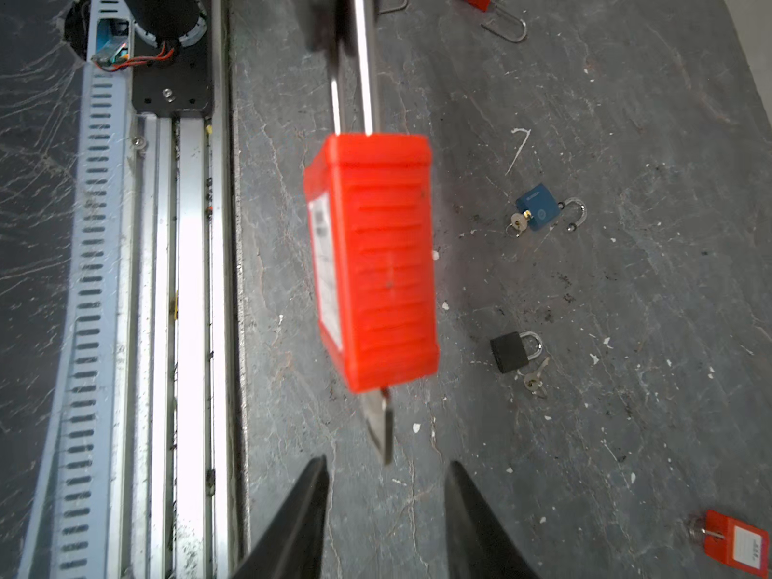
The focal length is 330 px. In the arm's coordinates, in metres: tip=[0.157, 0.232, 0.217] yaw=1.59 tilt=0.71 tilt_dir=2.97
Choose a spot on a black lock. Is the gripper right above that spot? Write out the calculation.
Black lock: at (510, 354)
Spot straight below the gripper: (343, 402)
Error right in the picture ≈ 0.161 m
Error up in the picture ≈ 0.040 m
Picture right, in the arm's axes = (cos(yaw), sin(yaw)) = (cos(1.59), sin(1.59)) = (-0.019, 1.000)
Picture up, in the arm's axes = (-sin(yaw), cos(yaw)) = (-1.000, -0.019)
Move = error right × picture right + error up × picture up = 0.161 × (-0.019, 1.000) + 0.040 × (-1.000, -0.019) = (-0.043, 0.160) m
Target = tip + move = (0.157, 0.232) + (-0.043, 0.160) = (0.114, 0.392) m
Length of the move = √((-0.043)² + 0.160²) = 0.166 m
Lined up (within 0.02 m)? 0.166 ≥ 0.02, so no
